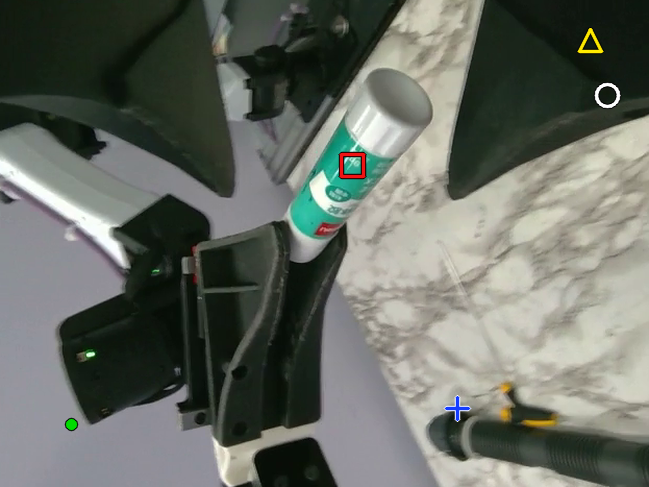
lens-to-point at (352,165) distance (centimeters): 11.2
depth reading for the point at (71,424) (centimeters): 60.7
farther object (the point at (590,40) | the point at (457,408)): point at (457,408)
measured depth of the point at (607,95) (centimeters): 6.4
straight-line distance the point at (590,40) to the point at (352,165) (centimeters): 5.9
